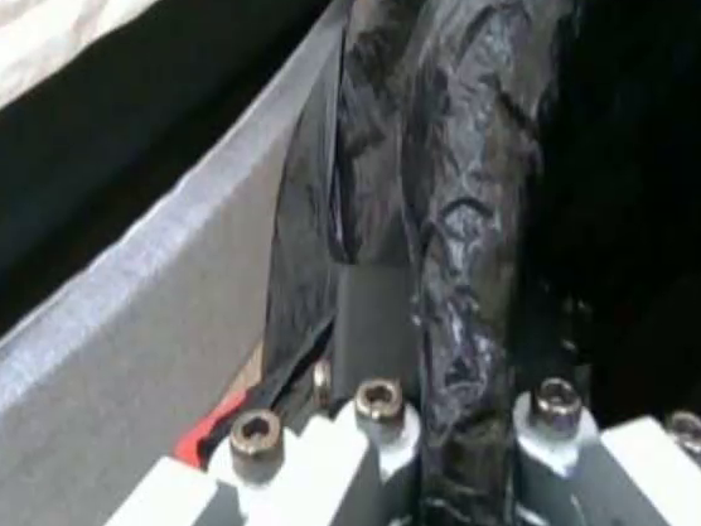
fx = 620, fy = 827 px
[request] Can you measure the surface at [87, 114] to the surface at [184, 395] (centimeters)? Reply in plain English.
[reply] Close to 21.5 cm.
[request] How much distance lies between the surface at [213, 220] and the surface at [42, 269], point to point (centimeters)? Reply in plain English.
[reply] It's about 15.4 cm.
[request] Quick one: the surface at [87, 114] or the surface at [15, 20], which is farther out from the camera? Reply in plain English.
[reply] It's the surface at [87, 114].
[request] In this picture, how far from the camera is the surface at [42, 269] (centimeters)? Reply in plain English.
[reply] About 47.5 cm.
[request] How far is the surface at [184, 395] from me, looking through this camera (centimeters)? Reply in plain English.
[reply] The surface at [184, 395] sits about 58.9 cm away.
